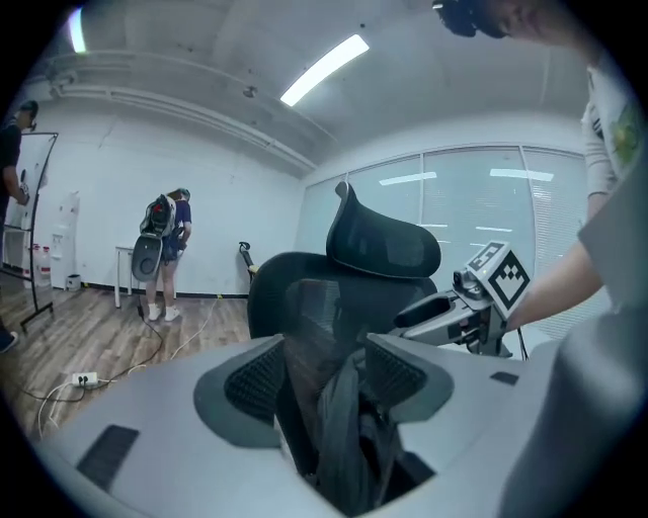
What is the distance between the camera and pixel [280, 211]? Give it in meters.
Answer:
2.837 m
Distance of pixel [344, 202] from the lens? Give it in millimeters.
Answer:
189 mm
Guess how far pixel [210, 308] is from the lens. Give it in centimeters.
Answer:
188.5 cm
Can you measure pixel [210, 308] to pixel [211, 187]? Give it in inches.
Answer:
74.5 in
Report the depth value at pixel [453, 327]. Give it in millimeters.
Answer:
142 mm
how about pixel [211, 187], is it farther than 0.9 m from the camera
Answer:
yes
